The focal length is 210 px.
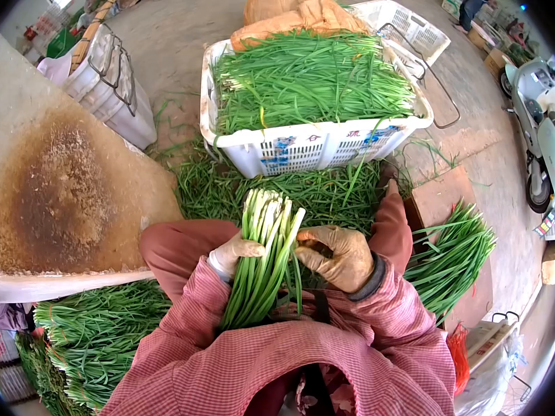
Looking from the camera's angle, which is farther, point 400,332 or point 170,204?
point 170,204

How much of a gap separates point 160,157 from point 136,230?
0.59 m

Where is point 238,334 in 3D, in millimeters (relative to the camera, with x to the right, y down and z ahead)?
(-52, 175, 253)

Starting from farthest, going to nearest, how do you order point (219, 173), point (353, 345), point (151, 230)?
point (219, 173), point (151, 230), point (353, 345)

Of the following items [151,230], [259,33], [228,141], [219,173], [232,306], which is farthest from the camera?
[219,173]

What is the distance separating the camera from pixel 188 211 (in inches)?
30.28

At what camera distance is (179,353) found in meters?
0.23

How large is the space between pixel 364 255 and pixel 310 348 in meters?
0.13

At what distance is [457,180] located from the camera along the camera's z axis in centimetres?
52.5

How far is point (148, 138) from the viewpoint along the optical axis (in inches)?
32.86

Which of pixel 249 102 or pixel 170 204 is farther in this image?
pixel 170 204

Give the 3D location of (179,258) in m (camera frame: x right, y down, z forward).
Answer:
(-0.197, 0.103, 0.390)

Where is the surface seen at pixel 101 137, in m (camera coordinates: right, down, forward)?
(-0.424, -0.174, 0.364)

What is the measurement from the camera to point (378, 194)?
755mm

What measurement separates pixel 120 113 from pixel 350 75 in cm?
82.7

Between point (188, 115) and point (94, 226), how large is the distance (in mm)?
807

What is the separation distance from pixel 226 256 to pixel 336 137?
1.399 feet

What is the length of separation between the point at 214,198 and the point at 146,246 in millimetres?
438

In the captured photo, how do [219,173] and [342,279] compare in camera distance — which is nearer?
[342,279]

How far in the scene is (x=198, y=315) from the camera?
0.968 ft

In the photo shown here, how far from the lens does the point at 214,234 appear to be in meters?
0.54

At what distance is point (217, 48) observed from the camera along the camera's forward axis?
572 mm

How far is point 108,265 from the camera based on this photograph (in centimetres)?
27.9
